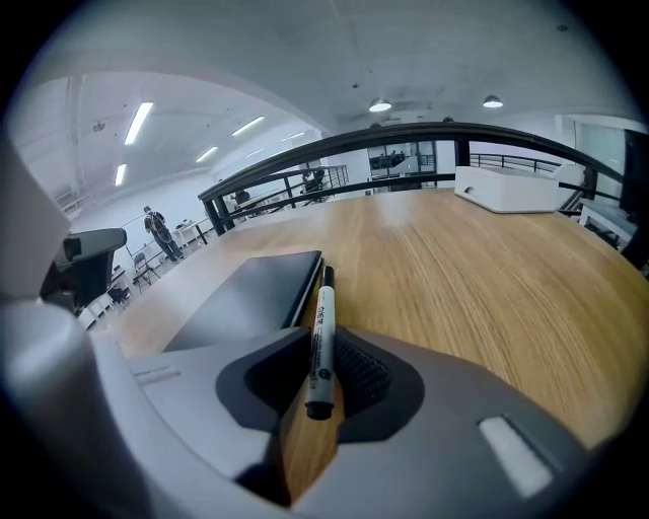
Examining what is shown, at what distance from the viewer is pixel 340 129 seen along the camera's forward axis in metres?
5.353

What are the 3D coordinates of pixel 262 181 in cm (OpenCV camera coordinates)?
(-62.0, -70.7, 138.1)

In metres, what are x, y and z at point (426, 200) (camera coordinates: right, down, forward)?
(0.290, -0.151, 0.378)

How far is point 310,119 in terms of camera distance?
280.2 centimetres

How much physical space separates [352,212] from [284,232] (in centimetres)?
19.6

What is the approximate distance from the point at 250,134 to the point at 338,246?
6.246m

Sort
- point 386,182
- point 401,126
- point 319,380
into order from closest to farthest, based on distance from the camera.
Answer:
point 319,380 → point 401,126 → point 386,182

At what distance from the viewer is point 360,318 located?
130 millimetres

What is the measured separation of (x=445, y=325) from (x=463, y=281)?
2.52 inches

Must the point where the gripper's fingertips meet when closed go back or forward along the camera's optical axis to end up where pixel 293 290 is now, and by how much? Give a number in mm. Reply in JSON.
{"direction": "forward", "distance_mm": 55}

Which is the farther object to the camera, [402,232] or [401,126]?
[401,126]

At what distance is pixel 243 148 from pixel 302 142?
86.92 inches

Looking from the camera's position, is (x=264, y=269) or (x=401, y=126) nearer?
(x=264, y=269)

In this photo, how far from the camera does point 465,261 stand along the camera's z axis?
0.149 metres

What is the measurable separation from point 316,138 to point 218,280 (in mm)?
5624

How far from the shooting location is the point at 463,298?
0.364ft

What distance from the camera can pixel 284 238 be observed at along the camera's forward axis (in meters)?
0.362

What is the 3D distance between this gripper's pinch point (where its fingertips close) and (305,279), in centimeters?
7.3

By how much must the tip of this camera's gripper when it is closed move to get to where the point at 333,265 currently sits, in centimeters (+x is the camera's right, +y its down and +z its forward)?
(1.9, -3.6, 10.9)

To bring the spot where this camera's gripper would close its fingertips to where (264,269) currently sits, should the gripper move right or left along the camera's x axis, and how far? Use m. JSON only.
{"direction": "left", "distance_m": 0.083}

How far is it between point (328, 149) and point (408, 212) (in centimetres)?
49.1

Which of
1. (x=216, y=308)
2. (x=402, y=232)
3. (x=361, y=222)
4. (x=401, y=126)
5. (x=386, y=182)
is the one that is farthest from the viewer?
(x=386, y=182)

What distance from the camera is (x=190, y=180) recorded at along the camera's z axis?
446.9 centimetres

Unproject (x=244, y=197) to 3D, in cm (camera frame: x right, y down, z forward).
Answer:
(-279.8, -196.6, 485.2)

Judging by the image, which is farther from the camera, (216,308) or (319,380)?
(216,308)

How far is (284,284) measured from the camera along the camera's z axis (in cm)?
17.4

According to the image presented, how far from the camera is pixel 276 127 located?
13.517 feet
